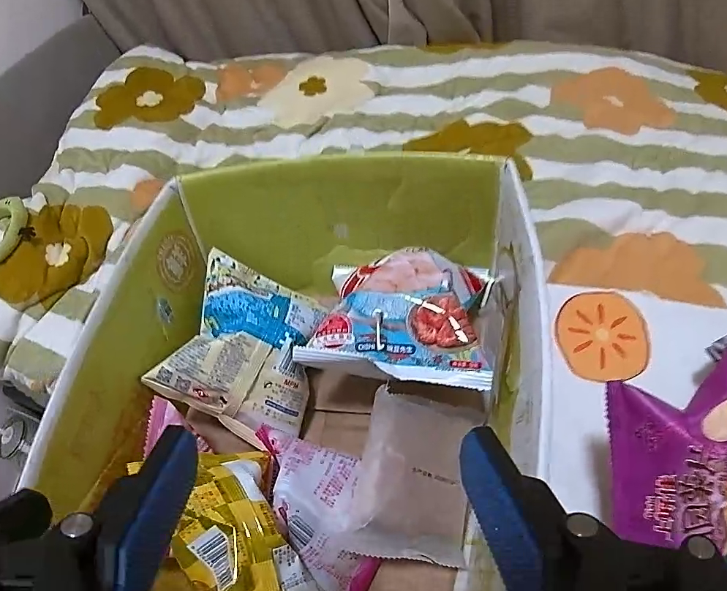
- How much distance separates the camera from the spot at pixel (147,25)?
- ~1.194 metres
- I need to know: is the spot at pixel (538,213) nearer the camera than the spot at pixel (341,431) is? Return a boolean.
- false
- Is the spot at pixel (102,240) further away from the camera than the spot at pixel (596,231)? Return a boolean.
- true
- The spot at pixel (87,322) vs the spot at pixel (399,66), which is nearer the lens?
- the spot at pixel (87,322)
- Find the distance between the spot at pixel (399,66) and the spot at pixel (341,431).
- ~0.973 metres
- What's the spatial distance between the spot at pixel (596,231) and the spot at pixel (147,25)?
- ~1.467 metres
